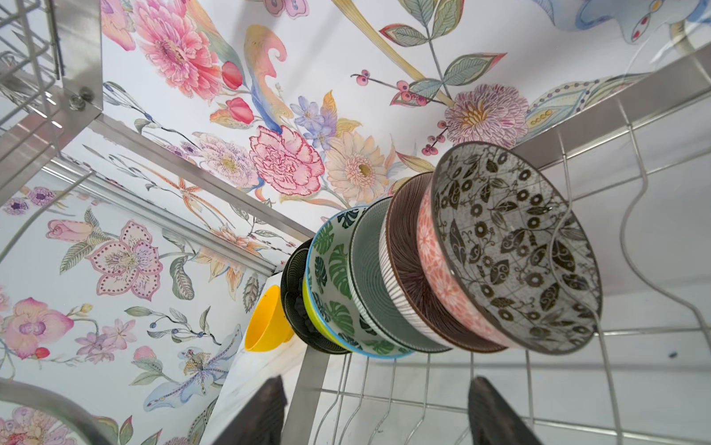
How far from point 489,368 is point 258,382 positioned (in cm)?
47.4

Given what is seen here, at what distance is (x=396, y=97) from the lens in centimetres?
34.1

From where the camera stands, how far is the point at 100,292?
69.5 centimetres

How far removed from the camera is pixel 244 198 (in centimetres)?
33.6

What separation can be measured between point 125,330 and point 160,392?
154mm

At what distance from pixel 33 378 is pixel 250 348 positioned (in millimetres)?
453

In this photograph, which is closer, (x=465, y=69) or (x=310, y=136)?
(x=465, y=69)

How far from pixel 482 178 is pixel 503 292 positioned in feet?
0.240

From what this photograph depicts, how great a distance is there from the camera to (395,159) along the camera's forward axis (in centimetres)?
41.4

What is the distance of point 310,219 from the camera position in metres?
0.620

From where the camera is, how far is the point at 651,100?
0.168m

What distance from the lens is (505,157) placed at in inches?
7.51

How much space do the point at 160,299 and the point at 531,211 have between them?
32.72 inches

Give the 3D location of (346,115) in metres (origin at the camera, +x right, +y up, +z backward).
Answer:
(-0.010, 0.128, -0.385)

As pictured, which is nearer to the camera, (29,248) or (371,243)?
(371,243)

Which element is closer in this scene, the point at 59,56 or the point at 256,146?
the point at 59,56

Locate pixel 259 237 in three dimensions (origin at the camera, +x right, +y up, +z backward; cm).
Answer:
(-23.7, -3.4, -76.4)

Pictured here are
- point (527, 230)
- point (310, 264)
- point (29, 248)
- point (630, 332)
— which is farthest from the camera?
point (29, 248)

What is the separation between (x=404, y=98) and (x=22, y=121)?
0.334m

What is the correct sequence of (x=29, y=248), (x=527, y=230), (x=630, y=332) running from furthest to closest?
(x=29, y=248) → (x=527, y=230) → (x=630, y=332)

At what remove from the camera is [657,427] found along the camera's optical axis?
0.459 feet

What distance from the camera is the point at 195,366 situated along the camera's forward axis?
2.483 feet

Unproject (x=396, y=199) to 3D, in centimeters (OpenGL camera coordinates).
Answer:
(2.6, 1.4, -18.5)
